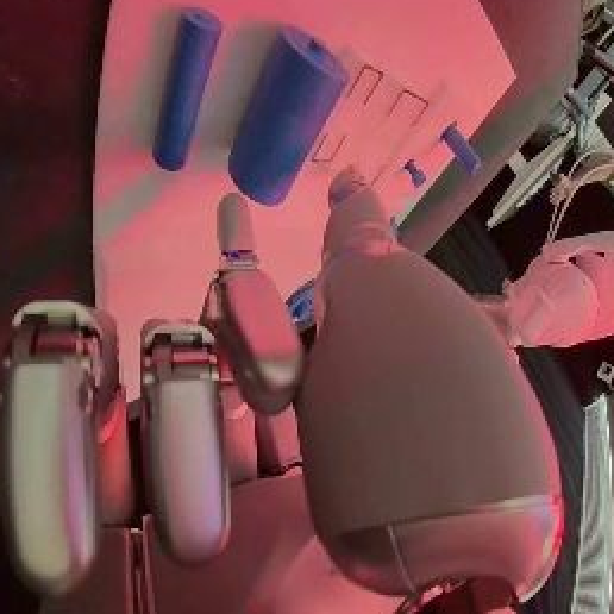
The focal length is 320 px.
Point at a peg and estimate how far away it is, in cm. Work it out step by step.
Position in the image: (189, 86)
Opposite edges: (169, 171), (203, 12)
Size in the image = √((203 - 169)² + (171 - 12)²) = 163 px
True size ≈ 5.0 cm
Depth = focal length · true size / size in the image = 320 · 5.0 / 163 = 9.8 cm
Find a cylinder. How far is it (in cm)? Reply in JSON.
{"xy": [286, 115], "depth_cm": 11.9}
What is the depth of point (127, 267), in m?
0.165
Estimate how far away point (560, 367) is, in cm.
222.8
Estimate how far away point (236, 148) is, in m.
0.138
